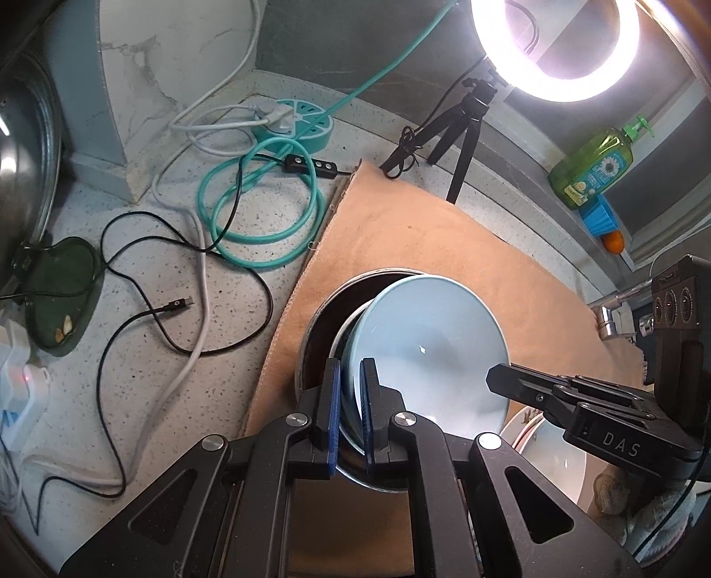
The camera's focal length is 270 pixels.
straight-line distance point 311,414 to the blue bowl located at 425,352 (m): 0.093
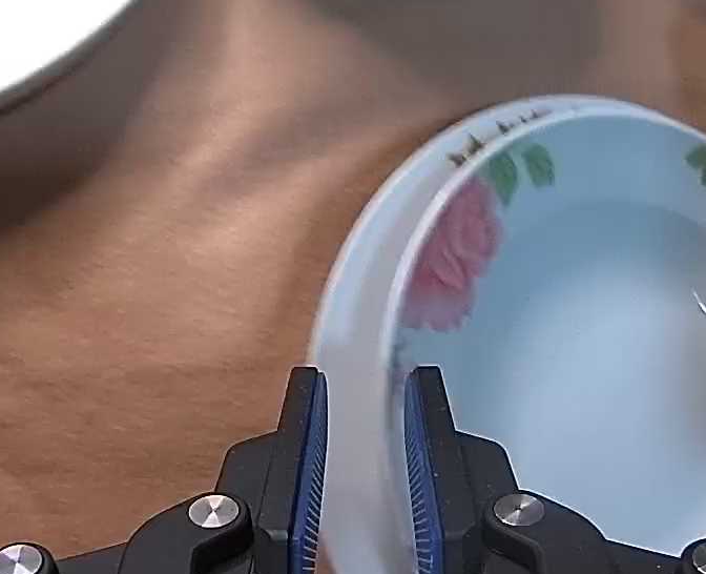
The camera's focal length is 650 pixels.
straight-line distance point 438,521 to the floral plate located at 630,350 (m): 0.126
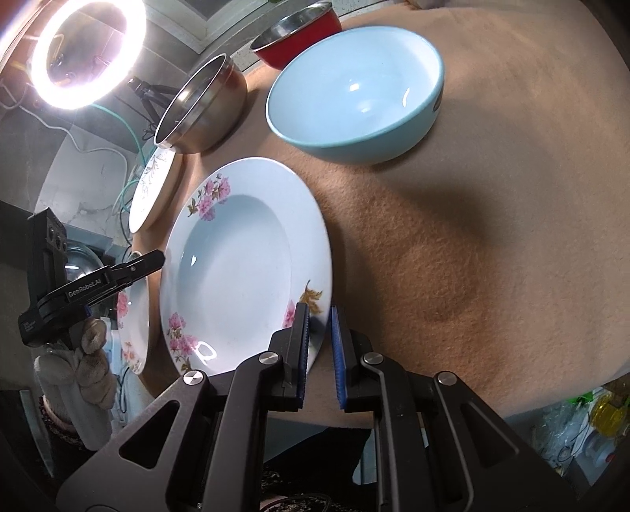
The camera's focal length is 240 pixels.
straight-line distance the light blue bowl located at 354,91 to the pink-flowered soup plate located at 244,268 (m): 0.156
